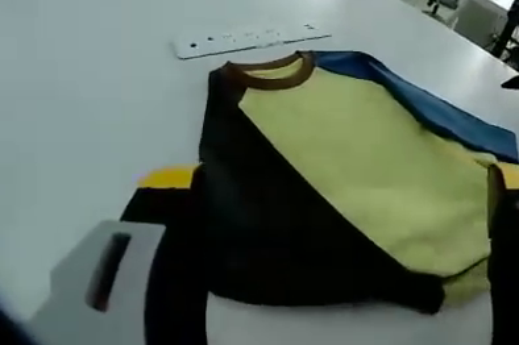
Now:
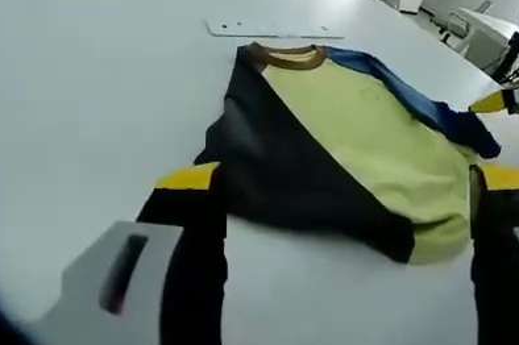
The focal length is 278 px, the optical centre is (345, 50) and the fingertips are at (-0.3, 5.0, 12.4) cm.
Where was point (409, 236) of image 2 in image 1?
[437, 288]
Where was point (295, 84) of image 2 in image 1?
[281, 110]
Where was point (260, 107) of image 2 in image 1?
[240, 147]
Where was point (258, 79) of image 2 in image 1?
[236, 113]
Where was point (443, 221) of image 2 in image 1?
[471, 267]
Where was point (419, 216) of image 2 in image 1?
[447, 268]
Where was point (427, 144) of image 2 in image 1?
[442, 158]
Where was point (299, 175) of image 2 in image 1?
[295, 236]
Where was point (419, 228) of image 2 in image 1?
[448, 279]
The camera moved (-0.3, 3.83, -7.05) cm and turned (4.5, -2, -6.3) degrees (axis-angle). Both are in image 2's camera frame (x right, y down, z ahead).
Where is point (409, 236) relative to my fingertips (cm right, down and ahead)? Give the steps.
In image 1: (437, 288)
Lens distortion: too large to triangulate
Depth ≈ 20.1 cm
Right of the camera ≈ 5.6 cm
Down from the camera ≈ 16.4 cm
Offset = (right, down, depth) - fingertips = (5.6, 16.4, 20.1) - (-0.3, 5.0, 12.4) = (5.9, 11.4, 7.7) cm
Between the fingers? no
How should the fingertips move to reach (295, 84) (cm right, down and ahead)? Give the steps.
In image 1: (281, 110)
Lens distortion: small
Without the rotation = (281, 110) rotated by (-4.5, 2, 6.3) degrees = (283, 126)
Parallax in y = 126 - 84 = 42 px
Pixels from centre = 126 - 50 = 76 px
Depth = (focal length * move down - pixels from centre * move ahead) / parallax = (278 * 3.83 - 76 * (-7.05)) / 42 = (1064.74 - (-535.8)) / 42 = 1600.54 / 42 = 38.1 cm
Right of the camera ≈ -7.0 cm
Down from the camera ≈ 4.8 cm
Offset = (right, down, depth) - fingertips = (-7.0, 4.8, 38.1) - (-0.3, 5.0, 12.4) = (-6.7, -0.2, 25.7) cm
Between the fingers? no
